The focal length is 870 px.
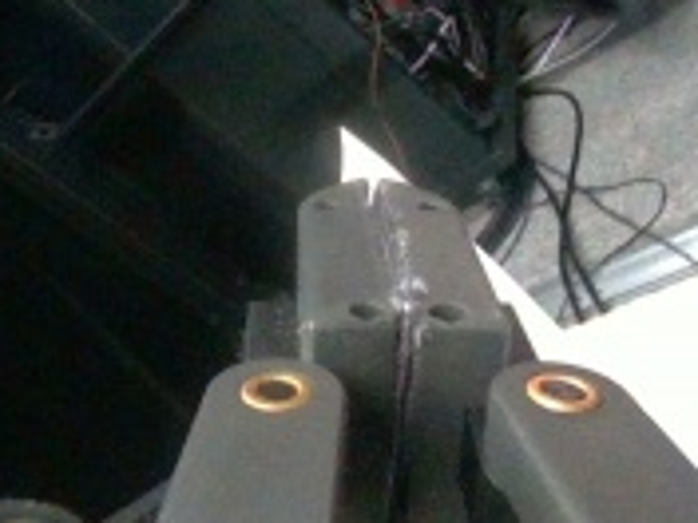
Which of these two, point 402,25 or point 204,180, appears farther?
point 402,25

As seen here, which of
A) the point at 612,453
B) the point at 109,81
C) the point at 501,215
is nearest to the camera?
the point at 612,453

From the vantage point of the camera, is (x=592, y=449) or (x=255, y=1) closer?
(x=592, y=449)

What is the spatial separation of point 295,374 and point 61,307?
142.7cm

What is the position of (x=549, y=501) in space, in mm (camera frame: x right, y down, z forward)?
(14, 17, 64)

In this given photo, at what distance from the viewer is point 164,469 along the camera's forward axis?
1.468 metres

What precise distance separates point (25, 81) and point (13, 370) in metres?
0.457

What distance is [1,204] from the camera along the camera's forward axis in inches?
54.95

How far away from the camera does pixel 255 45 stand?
1.479 metres

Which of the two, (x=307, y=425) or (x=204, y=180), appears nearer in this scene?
(x=307, y=425)

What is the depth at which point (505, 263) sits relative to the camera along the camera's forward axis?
63.13 inches

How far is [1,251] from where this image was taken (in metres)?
1.365

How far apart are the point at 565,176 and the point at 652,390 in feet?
4.133

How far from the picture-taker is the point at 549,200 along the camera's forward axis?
63.64 inches

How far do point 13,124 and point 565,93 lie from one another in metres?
1.082

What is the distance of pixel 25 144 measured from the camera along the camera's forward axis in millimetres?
1327

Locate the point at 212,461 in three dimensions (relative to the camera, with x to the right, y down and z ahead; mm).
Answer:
(-10, 15, 65)

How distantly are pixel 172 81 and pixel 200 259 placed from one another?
0.341m

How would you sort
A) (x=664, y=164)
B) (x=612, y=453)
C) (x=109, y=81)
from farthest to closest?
(x=664, y=164), (x=109, y=81), (x=612, y=453)

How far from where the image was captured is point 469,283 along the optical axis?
9.0 cm

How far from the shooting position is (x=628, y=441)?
2.72 inches

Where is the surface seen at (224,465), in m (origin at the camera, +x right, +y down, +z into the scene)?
(-0.009, 0.015, 0.064)

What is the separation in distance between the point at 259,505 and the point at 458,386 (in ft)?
0.094
